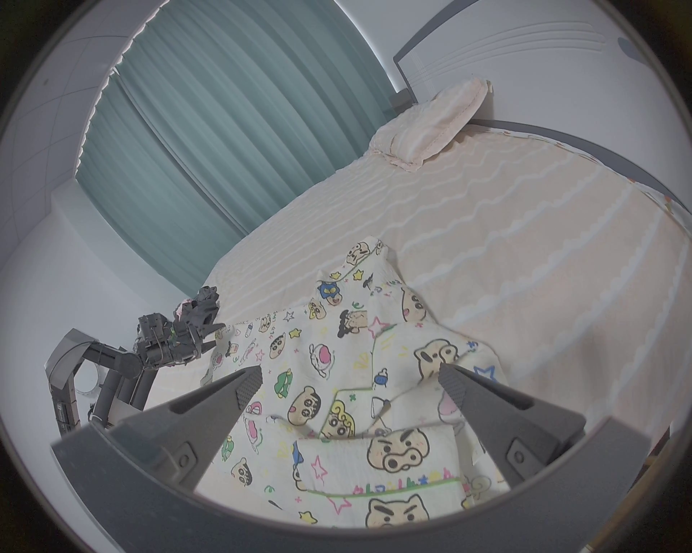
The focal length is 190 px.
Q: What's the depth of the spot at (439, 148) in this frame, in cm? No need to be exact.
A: about 47 cm
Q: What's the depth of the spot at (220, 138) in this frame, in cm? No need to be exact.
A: about 108 cm
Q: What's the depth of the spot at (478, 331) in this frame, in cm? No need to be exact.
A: about 16 cm
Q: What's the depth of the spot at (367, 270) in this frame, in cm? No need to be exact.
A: about 32 cm
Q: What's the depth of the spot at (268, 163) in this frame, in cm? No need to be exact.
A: about 128 cm
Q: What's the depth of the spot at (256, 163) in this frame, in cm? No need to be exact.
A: about 127 cm
